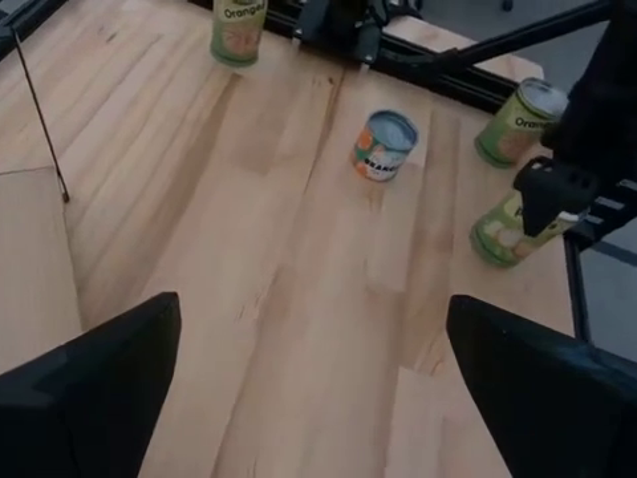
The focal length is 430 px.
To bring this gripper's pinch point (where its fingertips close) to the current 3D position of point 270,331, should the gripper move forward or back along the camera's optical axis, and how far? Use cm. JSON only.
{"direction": "forward", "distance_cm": 29.0}

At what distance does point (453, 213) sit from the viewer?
54.7 centimetres

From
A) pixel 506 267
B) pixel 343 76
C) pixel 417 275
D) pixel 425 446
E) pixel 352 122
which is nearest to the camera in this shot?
pixel 425 446

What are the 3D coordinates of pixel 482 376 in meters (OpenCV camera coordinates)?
(0.035, 0.030, 0.095)

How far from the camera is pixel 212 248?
1.399 ft

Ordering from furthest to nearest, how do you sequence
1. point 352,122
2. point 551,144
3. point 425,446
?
point 352,122
point 551,144
point 425,446

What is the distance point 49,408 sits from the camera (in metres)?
0.053

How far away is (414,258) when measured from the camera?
0.493 metres

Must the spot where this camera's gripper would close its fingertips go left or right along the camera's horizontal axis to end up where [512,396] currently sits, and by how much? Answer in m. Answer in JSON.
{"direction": "right", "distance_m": 0.036}

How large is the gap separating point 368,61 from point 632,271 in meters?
1.900

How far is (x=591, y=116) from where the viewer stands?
382 mm

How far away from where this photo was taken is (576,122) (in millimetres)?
393

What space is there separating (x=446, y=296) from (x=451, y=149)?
234mm

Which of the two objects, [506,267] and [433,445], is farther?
[506,267]

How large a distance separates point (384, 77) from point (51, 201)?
1.617 feet

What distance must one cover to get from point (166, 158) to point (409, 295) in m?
0.305

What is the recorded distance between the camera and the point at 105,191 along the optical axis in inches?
16.73

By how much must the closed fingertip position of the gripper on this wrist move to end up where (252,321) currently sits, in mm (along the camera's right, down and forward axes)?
(-63, 58, 289)

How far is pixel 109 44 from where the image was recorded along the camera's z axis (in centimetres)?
53.8

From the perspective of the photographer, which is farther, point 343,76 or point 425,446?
point 343,76

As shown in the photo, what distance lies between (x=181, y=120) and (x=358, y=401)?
369mm

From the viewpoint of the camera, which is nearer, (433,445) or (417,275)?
(433,445)

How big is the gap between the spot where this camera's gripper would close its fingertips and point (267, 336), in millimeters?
298

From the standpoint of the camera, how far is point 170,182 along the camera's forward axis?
454 mm

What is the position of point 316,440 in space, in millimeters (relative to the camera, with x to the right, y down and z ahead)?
(-2, 170, 361)

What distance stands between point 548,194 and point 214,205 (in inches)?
12.50

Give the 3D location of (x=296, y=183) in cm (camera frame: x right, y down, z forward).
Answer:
(-2.7, -6.4, 50.1)
